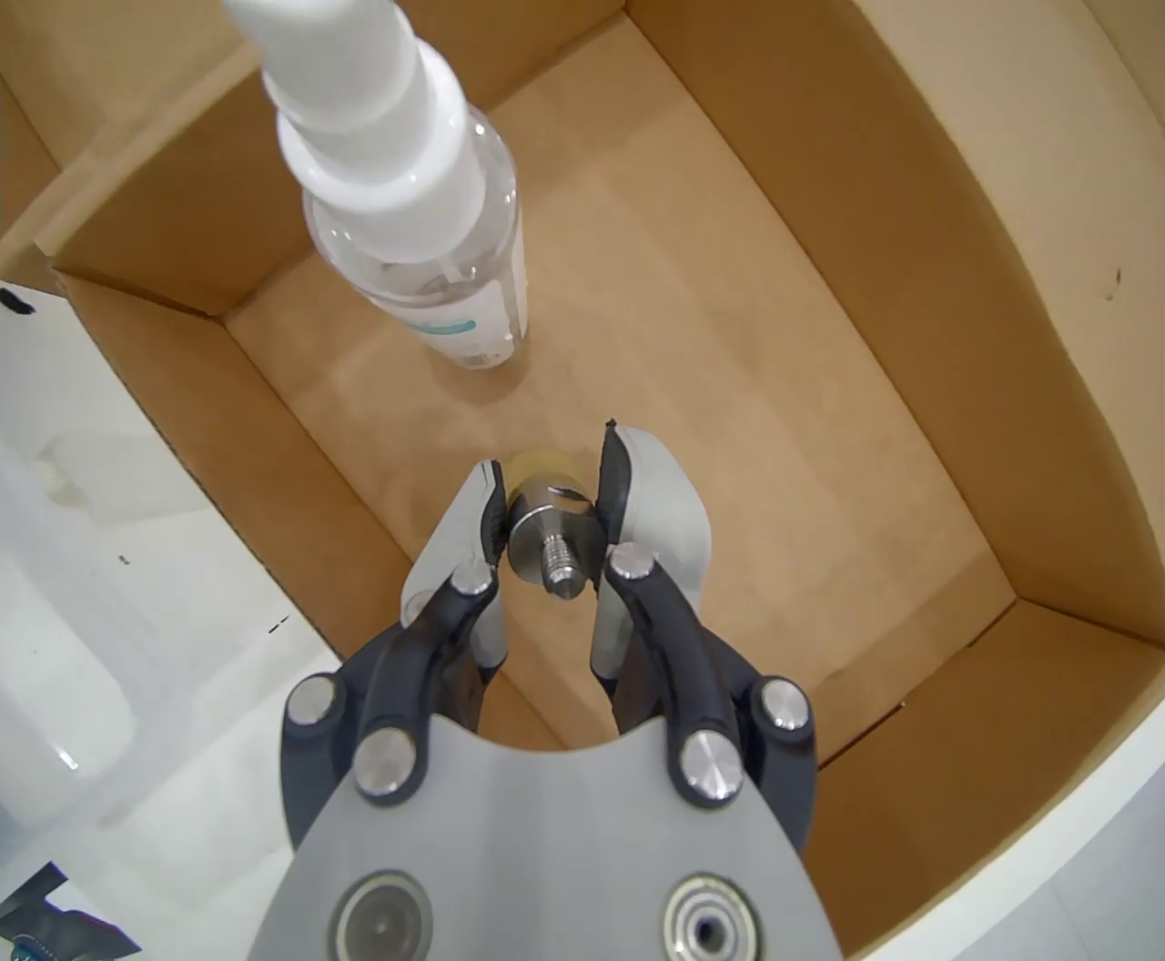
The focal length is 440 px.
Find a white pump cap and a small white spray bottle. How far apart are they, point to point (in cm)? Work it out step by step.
White pump cap: at (374, 121), depth ≈ 4.9 cm
Small white spray bottle: at (410, 185), depth ≈ 5.9 cm
Difference across the image ≈ 0.2 cm
Depth difference = 5.9 − 4.9 = 1.0 cm
Distance = √(difference across the image² + depth difference²) = √(0.2² + 1.0²) = 1.0 cm
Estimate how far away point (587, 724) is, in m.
0.181
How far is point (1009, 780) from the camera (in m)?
0.137
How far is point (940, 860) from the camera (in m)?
0.132
